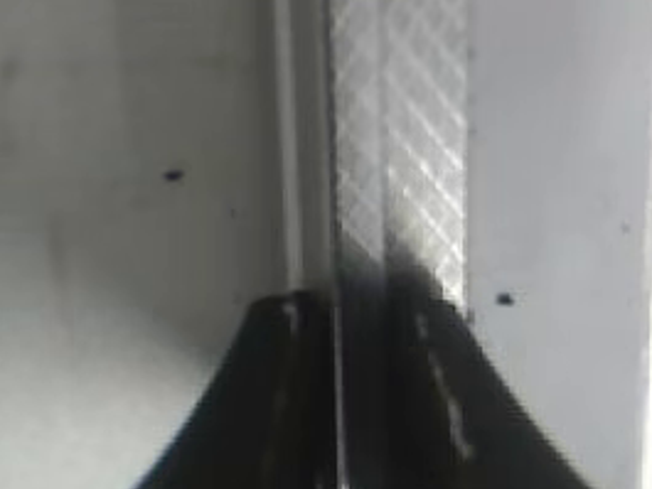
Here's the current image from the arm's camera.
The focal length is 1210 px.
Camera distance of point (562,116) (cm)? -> 12.5
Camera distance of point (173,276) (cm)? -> 12.5
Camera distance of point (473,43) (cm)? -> 11.8
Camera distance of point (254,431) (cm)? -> 9.3
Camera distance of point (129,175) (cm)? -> 11.9
